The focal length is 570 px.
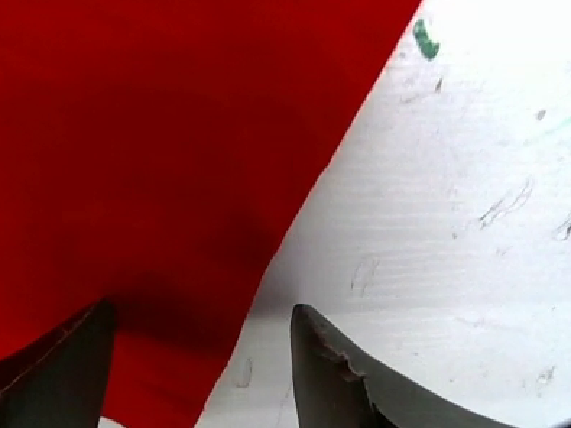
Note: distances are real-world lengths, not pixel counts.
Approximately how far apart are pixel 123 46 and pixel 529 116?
0.086 m

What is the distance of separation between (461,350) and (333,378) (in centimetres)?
7.9

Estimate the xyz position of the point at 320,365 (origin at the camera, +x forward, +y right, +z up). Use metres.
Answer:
(0.111, 0.007, -0.030)

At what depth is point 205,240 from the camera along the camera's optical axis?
0.449 feet

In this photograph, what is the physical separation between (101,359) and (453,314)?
94 millimetres

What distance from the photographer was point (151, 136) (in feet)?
0.396

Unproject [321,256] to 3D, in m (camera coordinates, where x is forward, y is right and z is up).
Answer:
(0.143, 0.009, -0.011)

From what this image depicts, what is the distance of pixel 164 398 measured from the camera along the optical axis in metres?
0.166

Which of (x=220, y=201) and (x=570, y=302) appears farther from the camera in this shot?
(x=570, y=302)

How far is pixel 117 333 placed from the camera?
0.151 meters

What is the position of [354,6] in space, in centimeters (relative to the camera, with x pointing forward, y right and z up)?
(11.0, 1.3, 3.9)

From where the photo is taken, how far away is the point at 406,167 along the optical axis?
13.1cm

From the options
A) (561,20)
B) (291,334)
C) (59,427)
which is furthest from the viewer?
(291,334)

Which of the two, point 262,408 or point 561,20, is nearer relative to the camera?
point 561,20

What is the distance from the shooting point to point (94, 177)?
0.125 m

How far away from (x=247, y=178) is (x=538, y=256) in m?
0.078

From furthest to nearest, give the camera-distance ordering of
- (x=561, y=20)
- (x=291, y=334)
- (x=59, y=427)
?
(x=291, y=334) → (x=561, y=20) → (x=59, y=427)

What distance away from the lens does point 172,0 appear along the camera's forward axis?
0.106m

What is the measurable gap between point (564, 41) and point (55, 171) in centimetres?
10.8

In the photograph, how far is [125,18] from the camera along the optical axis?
0.352 ft

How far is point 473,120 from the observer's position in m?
0.127

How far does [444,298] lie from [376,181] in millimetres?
43

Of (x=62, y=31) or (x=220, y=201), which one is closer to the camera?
(x=62, y=31)
